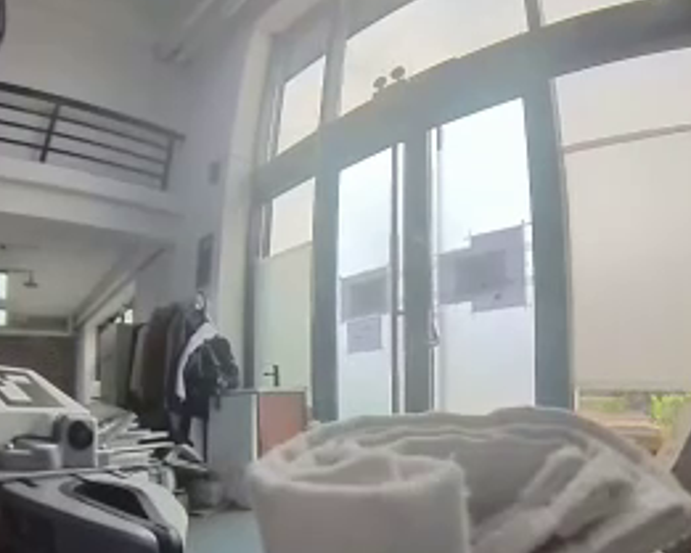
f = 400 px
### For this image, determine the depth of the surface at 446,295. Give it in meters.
2.22

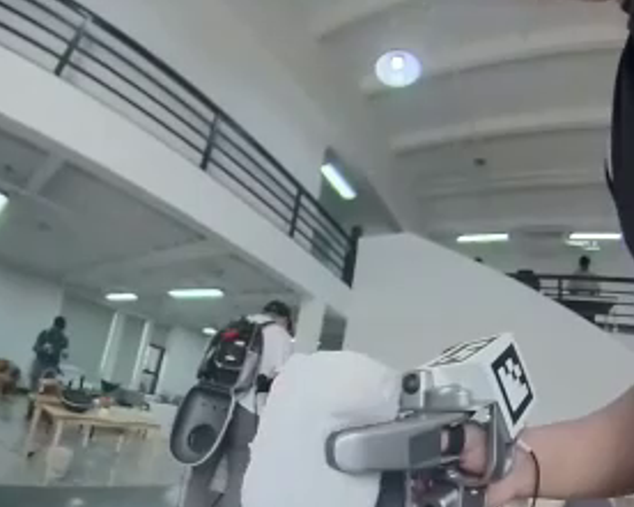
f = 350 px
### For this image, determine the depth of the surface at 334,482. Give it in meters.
0.19

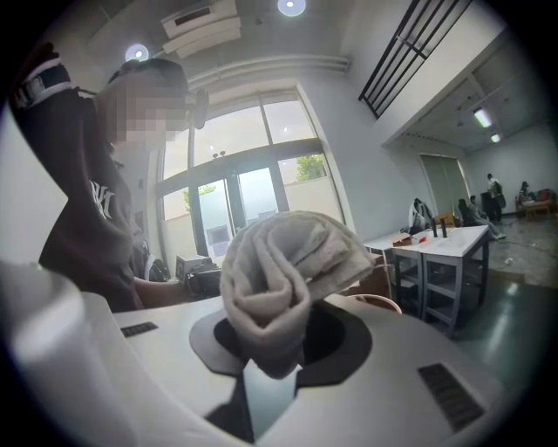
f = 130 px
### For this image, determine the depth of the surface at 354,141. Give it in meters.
1.97

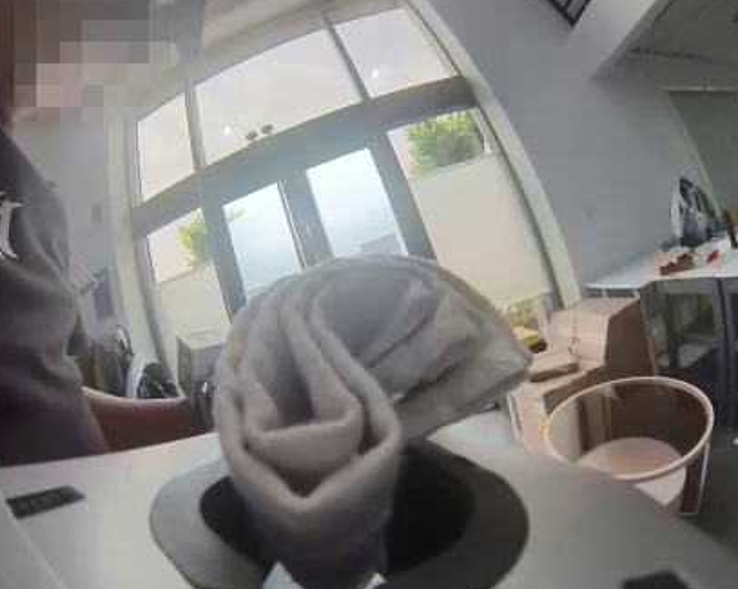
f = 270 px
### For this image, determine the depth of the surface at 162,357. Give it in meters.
2.24

